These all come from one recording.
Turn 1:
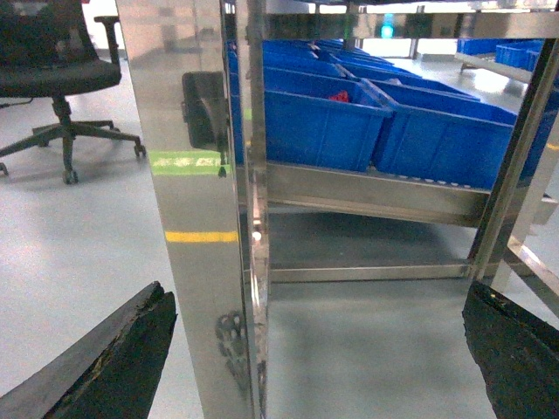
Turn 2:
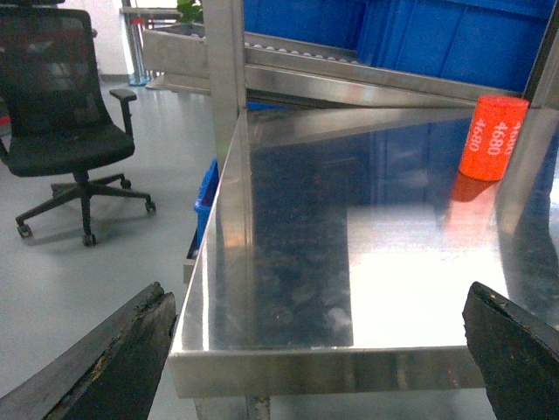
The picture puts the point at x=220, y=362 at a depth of 0.20 m.
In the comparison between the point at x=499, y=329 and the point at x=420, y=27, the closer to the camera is the point at x=499, y=329.
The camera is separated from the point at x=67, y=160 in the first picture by 1.50 m.
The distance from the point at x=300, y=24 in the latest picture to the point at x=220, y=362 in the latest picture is 1.17 m.
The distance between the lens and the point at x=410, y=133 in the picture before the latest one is 0.83 m.
